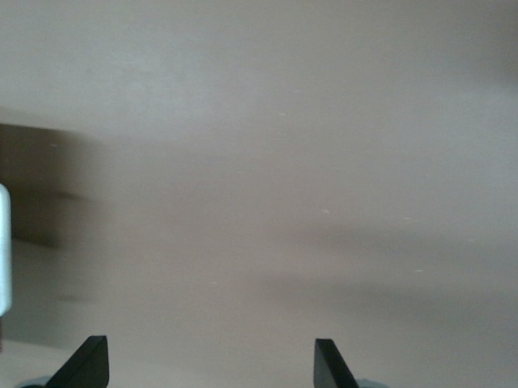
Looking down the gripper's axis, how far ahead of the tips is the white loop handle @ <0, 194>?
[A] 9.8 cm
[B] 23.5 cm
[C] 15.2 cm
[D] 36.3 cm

[B]

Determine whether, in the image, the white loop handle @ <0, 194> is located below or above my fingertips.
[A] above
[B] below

[A]

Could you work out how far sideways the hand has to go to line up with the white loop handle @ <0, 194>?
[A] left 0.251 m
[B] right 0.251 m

[A]

